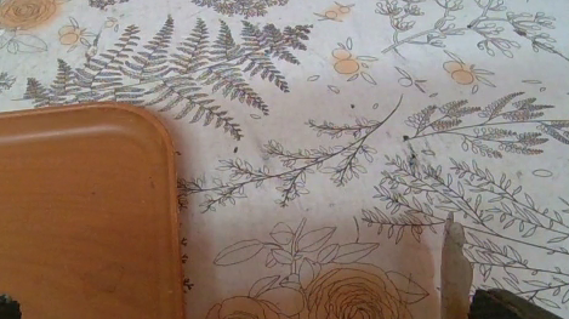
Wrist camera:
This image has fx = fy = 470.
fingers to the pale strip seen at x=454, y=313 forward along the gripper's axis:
5cm
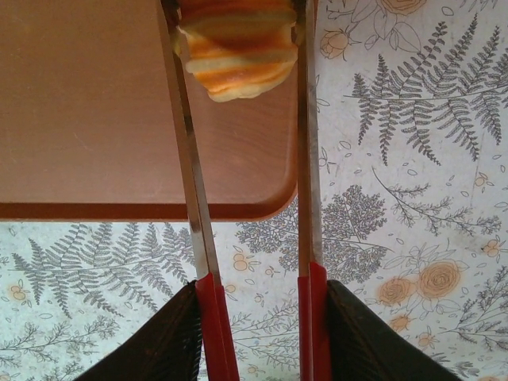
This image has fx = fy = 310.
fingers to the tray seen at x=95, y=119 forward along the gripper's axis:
13cm
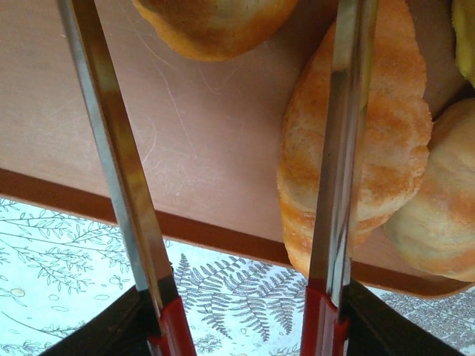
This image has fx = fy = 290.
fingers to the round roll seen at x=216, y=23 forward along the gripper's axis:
4cm
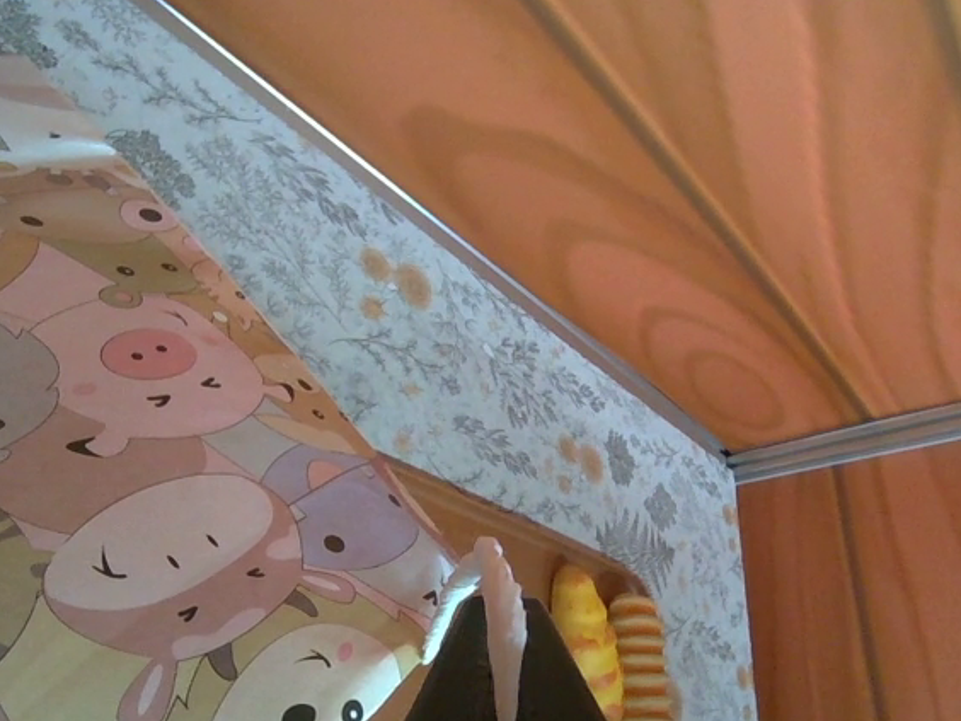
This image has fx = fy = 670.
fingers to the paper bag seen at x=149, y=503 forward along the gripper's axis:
7cm
